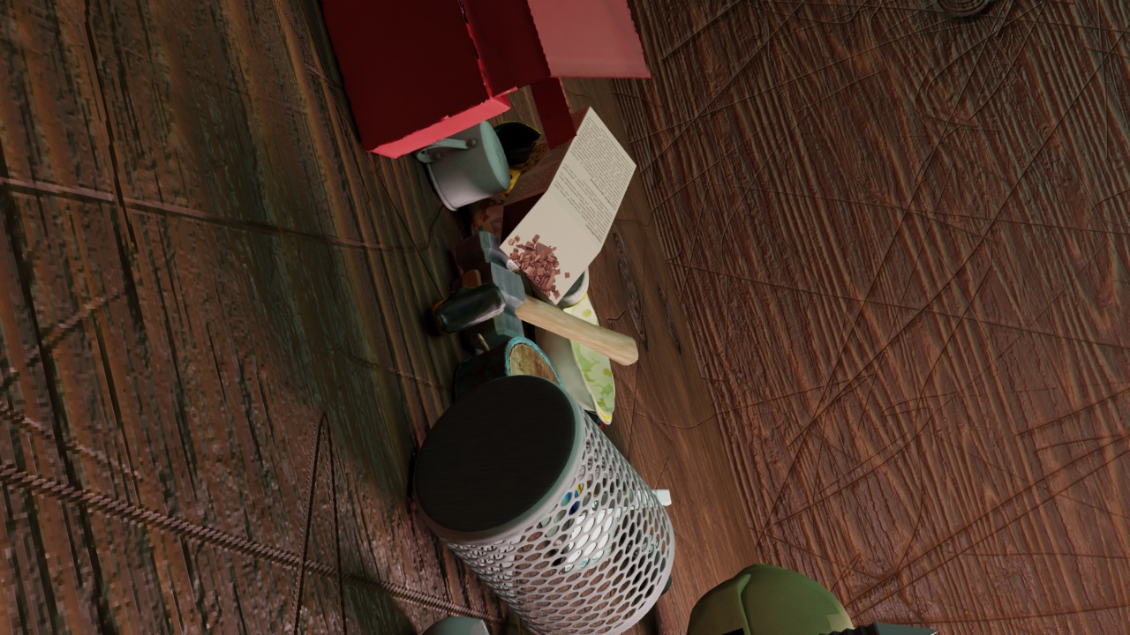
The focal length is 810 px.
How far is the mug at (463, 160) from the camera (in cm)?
86.7
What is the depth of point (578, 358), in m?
1.046
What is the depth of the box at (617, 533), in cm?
93.8
